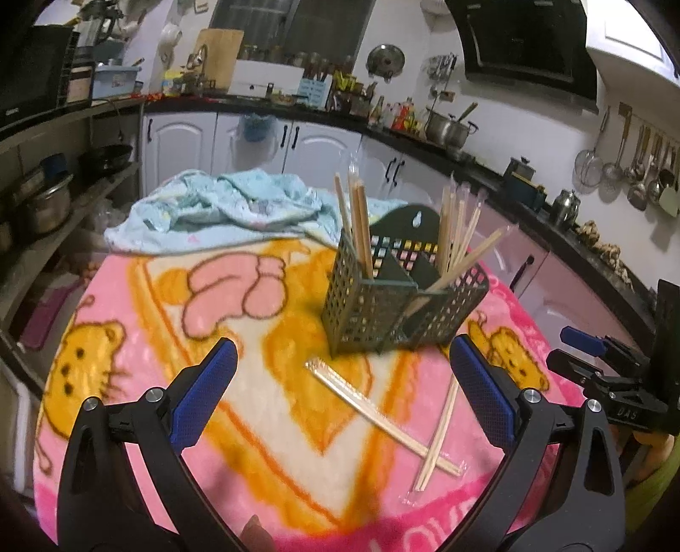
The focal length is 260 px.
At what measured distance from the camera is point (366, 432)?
212 millimetres

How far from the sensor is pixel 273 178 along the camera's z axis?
0.55 metres

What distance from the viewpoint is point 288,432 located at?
19.5 cm

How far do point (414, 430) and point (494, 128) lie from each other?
152.0cm

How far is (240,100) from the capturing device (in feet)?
4.05

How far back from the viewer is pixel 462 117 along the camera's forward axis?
973mm

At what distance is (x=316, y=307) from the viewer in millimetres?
333

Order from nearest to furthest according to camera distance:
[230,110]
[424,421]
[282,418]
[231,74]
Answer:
[282,418], [424,421], [230,110], [231,74]

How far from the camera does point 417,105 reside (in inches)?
65.07

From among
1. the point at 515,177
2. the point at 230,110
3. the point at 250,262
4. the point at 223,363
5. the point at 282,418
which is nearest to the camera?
the point at 223,363

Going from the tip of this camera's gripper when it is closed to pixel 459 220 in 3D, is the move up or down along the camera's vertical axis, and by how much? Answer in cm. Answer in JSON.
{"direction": "up", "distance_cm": 9.7}

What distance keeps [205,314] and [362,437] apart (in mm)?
215

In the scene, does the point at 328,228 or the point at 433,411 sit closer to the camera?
the point at 433,411

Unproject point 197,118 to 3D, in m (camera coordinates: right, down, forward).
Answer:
(-0.716, -0.769, 1.017)

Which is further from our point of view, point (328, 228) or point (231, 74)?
point (231, 74)

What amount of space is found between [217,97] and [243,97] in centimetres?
18.6

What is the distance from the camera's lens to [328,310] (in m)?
0.30

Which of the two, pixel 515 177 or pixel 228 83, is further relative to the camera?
pixel 228 83

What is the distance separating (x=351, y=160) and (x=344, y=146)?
0.303ft

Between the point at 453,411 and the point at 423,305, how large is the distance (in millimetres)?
131

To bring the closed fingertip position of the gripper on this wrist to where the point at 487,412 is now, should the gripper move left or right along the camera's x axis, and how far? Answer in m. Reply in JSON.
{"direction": "right", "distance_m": 0.053}

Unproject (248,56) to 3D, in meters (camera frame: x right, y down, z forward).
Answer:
(-0.629, -1.479, 1.272)

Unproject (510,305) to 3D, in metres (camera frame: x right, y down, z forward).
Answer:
(0.351, 0.072, 0.454)

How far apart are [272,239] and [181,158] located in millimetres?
1123

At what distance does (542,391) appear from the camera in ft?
0.95

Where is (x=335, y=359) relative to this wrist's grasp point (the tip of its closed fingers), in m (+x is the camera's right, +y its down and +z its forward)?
(-0.004, 0.063, 0.144)

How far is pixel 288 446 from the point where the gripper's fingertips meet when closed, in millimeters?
135
